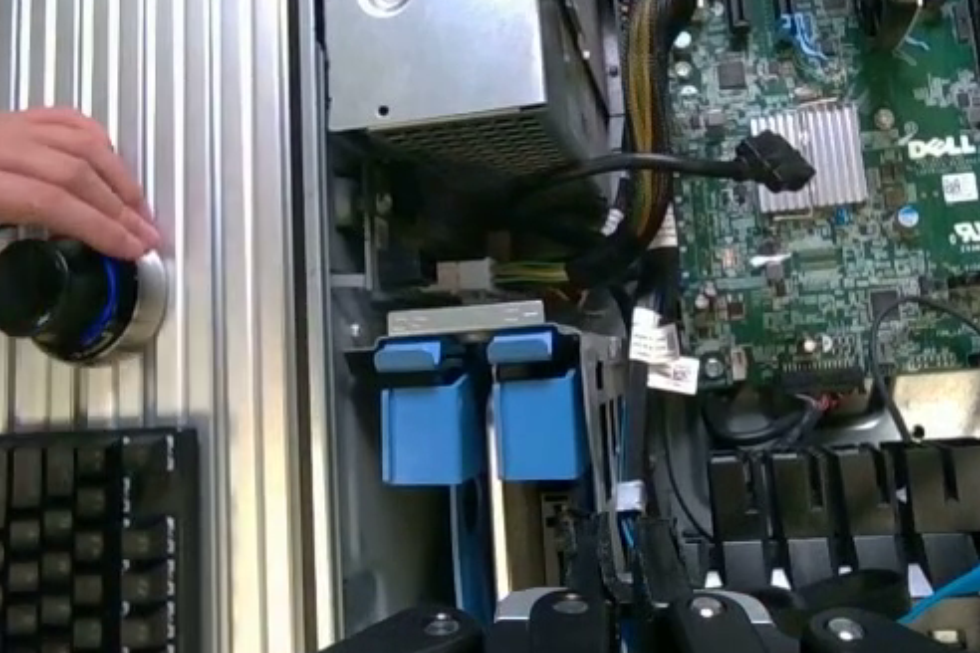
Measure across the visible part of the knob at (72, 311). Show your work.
Actual span ≈ 5.8 cm
Endpoints: (64, 360), (83, 246)
Span in pixels = √((83 − 64)² + (360 − 246)²) = 116 px
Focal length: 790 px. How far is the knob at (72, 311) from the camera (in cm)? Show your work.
Distance = focal length × actual span / span in pixels = 790 × 5.8 / 116 = 39.5 cm
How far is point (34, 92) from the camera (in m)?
0.444
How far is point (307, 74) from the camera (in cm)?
21.9
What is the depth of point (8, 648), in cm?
36.4
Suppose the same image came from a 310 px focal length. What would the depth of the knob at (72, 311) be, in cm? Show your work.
Distance = focal length × actual span / span in pixels = 310 × 5.8 / 116 = 15.5 cm
